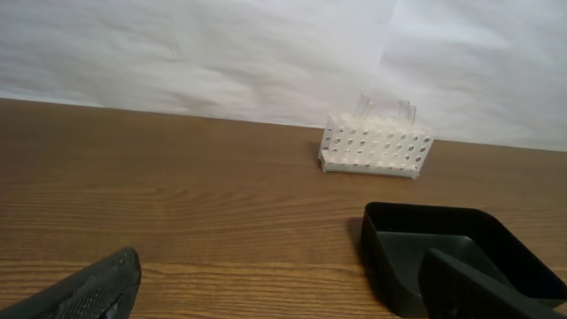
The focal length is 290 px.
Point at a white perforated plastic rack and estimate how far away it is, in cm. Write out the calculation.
Pixel: (373, 145)
Edge pixels: (324, 132), (432, 141)
Apparent size = √((432 − 324)² + (141 − 132)²) = 108 px
Physical size ≈ 18.3 cm
Depth = focal length × physical size ÷ apparent size = 290 × 18.3 ÷ 108 = 49.1 cm
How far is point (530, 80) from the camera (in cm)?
64.6
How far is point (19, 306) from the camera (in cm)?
6.3
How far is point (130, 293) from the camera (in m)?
0.094
